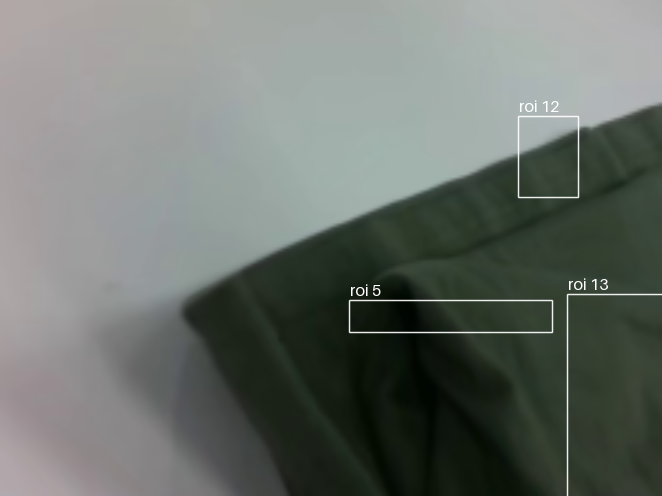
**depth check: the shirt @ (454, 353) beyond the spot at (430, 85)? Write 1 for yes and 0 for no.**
0

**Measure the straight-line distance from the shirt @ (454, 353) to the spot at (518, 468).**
1.4 in

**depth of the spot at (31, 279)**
8.0 in

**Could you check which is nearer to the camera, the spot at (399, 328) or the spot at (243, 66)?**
The spot at (399, 328)

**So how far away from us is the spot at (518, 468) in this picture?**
7.9 in

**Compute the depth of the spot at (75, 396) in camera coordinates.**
7.5 in

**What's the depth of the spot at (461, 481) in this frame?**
8.2 in

